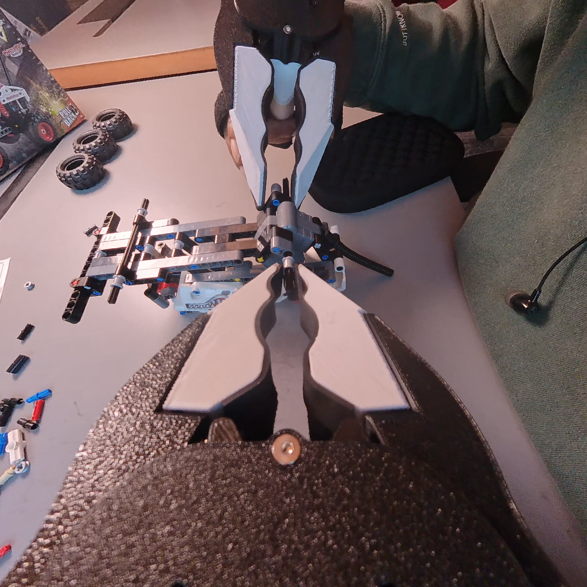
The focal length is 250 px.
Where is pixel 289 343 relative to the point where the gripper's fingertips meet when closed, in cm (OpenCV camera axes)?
(-0.4, 5.7, 5.8)

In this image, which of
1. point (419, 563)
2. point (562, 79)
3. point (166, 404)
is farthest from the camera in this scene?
point (562, 79)

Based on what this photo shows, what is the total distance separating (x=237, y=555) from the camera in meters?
0.039

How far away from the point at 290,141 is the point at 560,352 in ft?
0.878

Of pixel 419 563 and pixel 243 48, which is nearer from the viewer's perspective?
pixel 419 563

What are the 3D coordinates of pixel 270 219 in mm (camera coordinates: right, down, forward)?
(-15, -49, 163)

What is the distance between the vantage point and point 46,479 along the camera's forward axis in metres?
0.182

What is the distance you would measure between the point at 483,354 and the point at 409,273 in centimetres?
8.5

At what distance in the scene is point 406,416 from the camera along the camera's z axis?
0.206ft

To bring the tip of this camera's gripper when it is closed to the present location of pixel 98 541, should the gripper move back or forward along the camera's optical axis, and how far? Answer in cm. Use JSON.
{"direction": "back", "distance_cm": 11.2}

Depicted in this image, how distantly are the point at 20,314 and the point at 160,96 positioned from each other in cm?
43.3

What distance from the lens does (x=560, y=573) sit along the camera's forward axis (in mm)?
133

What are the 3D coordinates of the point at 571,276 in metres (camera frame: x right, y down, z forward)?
(0.153, -0.009, 0.136)

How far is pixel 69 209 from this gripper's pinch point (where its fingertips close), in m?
0.362

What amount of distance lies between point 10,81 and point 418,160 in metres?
0.568

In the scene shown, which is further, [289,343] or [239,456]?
[289,343]

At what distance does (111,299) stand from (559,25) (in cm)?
35.3

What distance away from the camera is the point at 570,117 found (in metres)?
0.142

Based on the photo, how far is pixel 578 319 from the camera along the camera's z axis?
0.433ft

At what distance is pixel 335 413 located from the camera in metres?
0.070

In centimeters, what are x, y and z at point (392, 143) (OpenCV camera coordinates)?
(11.6, -17.6, 28.8)

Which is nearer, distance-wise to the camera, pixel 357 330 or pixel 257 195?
pixel 357 330

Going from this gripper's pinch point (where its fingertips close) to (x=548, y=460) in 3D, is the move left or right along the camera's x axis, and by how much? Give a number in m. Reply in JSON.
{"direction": "right", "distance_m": 0.156}

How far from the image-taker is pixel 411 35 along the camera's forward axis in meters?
0.242

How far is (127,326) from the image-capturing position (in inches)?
9.28

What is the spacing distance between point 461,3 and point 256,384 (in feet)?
1.346

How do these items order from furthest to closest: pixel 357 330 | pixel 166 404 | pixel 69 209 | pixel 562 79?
pixel 69 209
pixel 562 79
pixel 357 330
pixel 166 404
